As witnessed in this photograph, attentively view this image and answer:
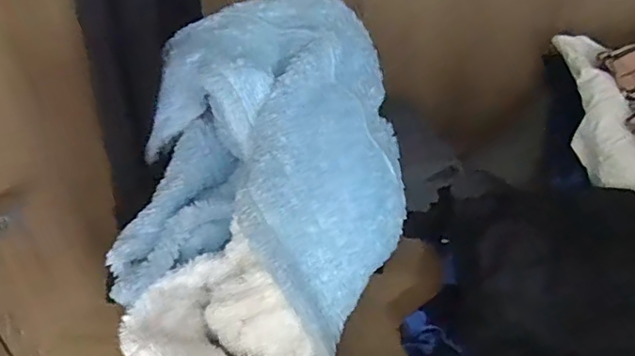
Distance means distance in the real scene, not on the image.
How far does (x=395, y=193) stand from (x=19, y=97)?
15.25 inches

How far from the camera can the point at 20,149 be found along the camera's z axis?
54.8cm

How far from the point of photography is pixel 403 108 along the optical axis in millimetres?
794

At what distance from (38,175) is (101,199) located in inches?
3.66

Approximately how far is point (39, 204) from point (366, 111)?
14.28 inches

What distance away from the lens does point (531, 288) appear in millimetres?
578

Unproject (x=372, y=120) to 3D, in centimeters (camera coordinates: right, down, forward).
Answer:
(6.1, -6.4, 59.9)

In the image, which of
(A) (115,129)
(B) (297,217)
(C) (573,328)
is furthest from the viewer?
(A) (115,129)

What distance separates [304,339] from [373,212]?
0.142 metres

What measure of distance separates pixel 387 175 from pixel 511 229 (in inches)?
6.27

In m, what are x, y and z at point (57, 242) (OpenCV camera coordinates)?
(-0.288, 0.072, 0.609)

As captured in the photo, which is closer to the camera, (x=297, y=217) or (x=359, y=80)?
(x=297, y=217)

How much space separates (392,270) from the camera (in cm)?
74.5

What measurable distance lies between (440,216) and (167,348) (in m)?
0.420

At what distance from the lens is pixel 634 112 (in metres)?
0.609

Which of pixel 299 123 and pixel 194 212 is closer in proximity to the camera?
pixel 299 123

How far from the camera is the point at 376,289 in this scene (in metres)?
0.734

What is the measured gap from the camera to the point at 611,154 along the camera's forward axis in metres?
0.631

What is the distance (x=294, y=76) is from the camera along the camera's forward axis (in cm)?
57.5

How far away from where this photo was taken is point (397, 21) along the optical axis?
0.839m

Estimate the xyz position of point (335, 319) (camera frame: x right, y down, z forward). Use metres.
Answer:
(0.018, 0.140, 0.527)

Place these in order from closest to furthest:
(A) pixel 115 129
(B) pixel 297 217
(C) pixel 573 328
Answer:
(B) pixel 297 217 → (C) pixel 573 328 → (A) pixel 115 129

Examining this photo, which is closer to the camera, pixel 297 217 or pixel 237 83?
pixel 297 217
